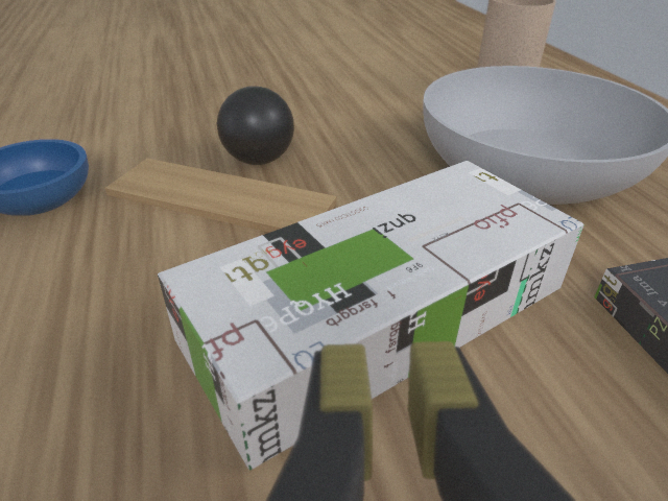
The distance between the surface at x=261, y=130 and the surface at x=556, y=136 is 6.7 inches.
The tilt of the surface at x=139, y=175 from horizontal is 0 deg.
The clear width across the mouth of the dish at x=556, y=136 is 4.5 inches.
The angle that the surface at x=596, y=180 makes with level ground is 77 deg.
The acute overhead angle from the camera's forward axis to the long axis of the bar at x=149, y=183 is 70 deg.
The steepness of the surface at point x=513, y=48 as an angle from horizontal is 90 deg.
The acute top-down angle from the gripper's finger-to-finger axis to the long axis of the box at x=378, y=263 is 33 deg.
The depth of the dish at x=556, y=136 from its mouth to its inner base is 1.2 inches.
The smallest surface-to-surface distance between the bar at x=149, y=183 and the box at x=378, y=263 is 0.9 inches.
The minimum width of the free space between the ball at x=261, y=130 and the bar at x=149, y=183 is 0.4 inches.
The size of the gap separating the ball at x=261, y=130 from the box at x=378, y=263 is 3.2 inches.
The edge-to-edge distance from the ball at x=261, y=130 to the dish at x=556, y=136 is 2.6 inches.
